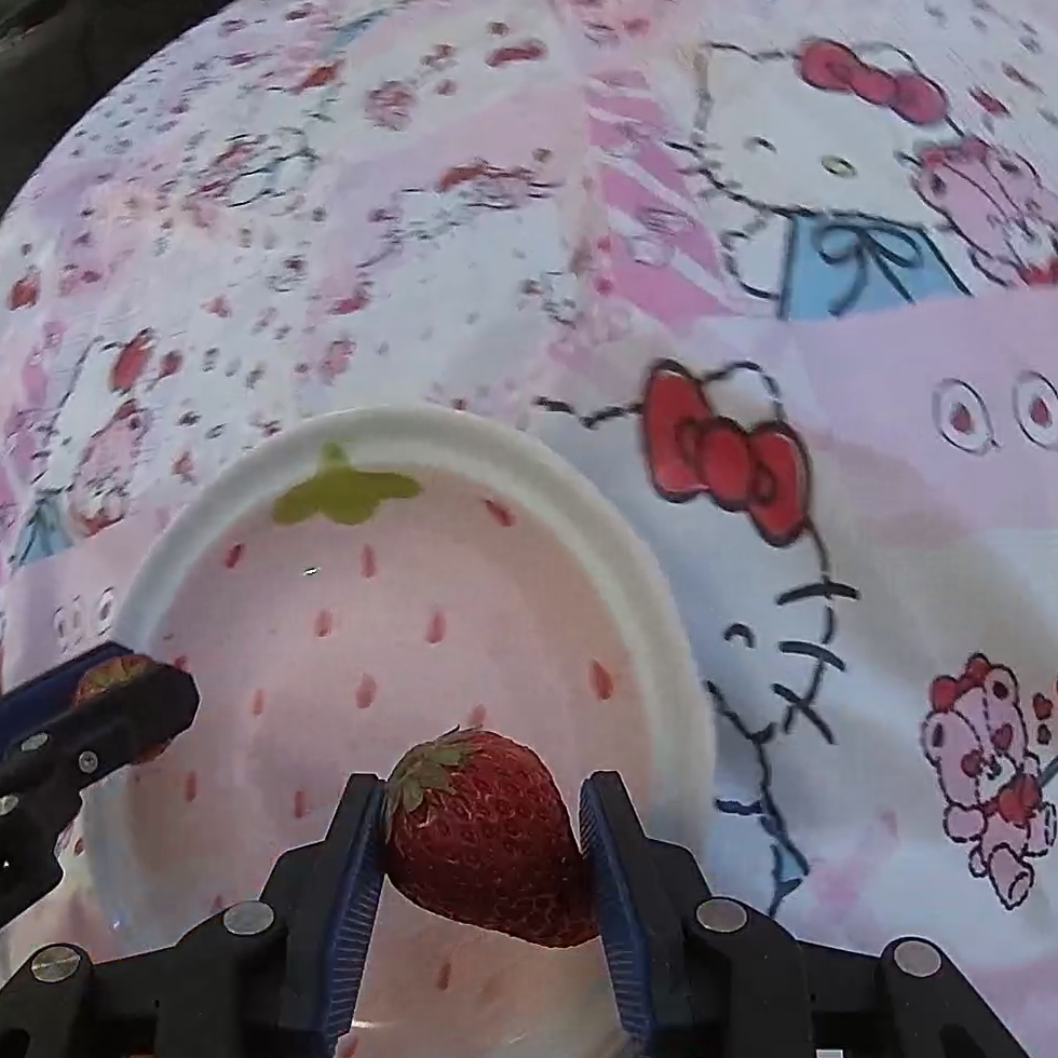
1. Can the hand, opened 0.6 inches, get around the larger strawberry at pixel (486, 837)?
No
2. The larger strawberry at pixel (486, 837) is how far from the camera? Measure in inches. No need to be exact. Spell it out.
Four inches
